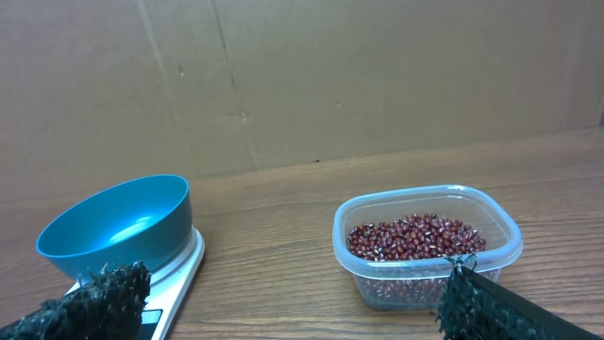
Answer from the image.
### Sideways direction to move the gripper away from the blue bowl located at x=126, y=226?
right

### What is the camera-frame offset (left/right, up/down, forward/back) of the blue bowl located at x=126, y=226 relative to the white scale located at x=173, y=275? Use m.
left 0.096 metres; up 0.044 metres; forward 0.073 metres

